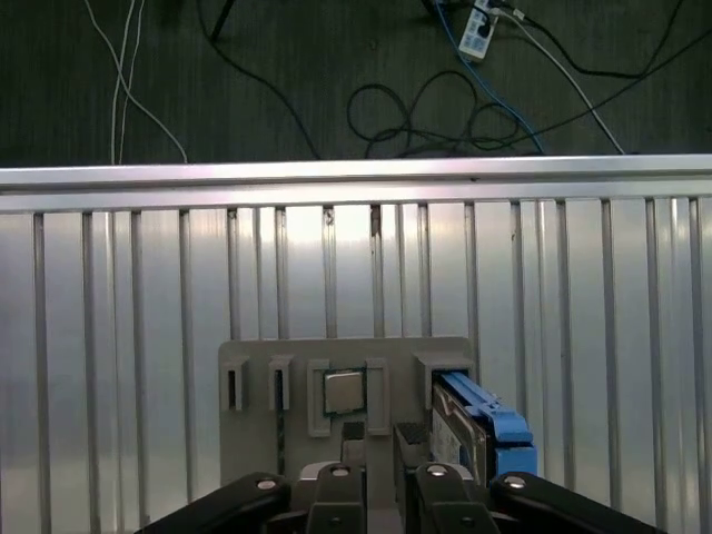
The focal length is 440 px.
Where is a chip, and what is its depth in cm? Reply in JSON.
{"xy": [343, 392], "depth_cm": 35.2}
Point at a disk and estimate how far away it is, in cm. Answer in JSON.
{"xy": [481, 432], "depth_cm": 22.2}
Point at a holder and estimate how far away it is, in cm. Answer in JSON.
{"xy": [258, 358], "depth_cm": 36.0}
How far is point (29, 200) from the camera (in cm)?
36.3
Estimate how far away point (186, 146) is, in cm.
120.6
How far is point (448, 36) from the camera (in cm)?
123.5
